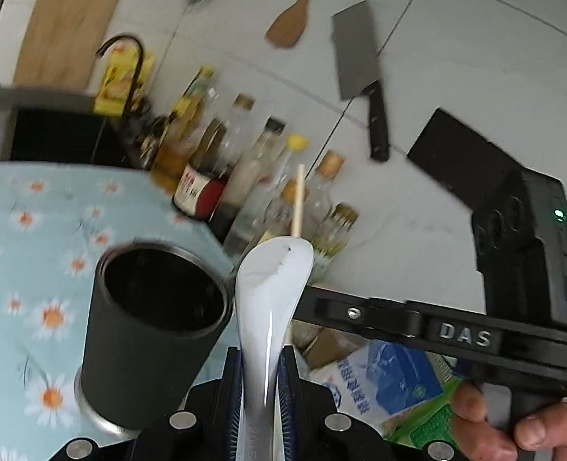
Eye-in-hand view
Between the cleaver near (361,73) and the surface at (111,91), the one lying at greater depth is the surface at (111,91).
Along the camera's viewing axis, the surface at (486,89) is 358 millimetres out.
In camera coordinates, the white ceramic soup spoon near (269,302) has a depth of 116 millimetres.
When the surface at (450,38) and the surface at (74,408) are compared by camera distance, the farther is the surface at (450,38).
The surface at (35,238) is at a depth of 391 millimetres.
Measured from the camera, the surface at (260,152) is 564 millimetres away.
